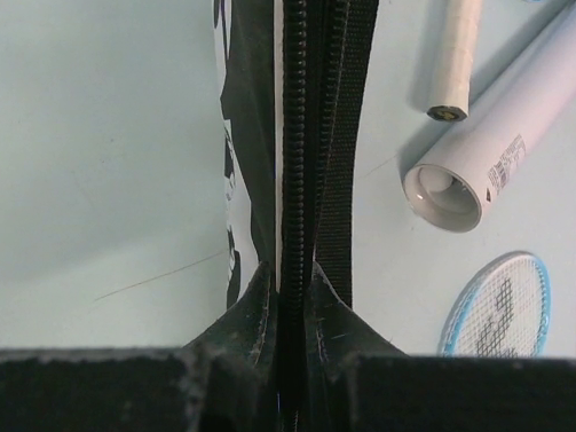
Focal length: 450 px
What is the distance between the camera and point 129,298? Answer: 9.4 inches
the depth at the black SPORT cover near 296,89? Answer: 3.9 inches
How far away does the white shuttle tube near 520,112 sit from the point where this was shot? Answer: 13.8 inches
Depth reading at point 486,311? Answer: 18.2 inches
